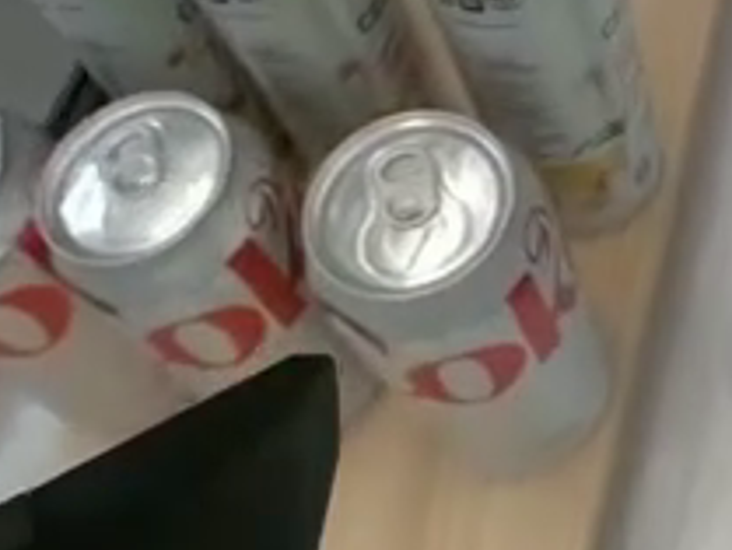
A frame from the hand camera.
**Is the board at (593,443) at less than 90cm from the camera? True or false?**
True

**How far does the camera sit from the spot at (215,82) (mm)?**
399mm or so.

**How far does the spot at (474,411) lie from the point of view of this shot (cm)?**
It's 31cm away.

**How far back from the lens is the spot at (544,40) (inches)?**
It's about 12in away.

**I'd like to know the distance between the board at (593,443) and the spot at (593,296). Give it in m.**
My estimate is 0.05m.

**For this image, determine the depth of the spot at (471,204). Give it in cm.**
Its depth is about 28cm.

